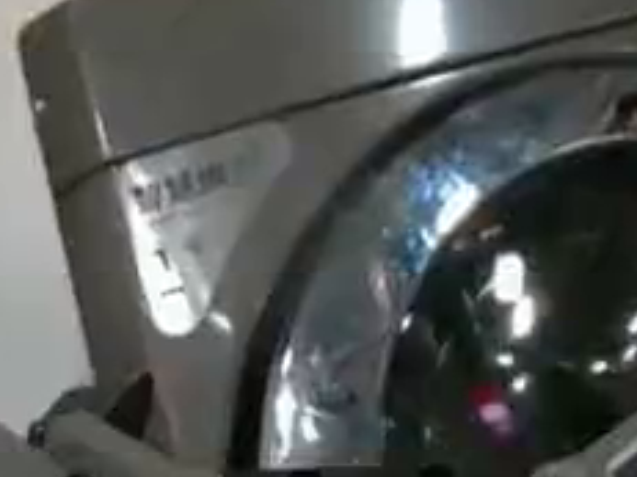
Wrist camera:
door (x, y) = (591, 241)
depth reading for point (266, 379) = 58 centimeters
point (183, 282) camera depth = 60 centimeters
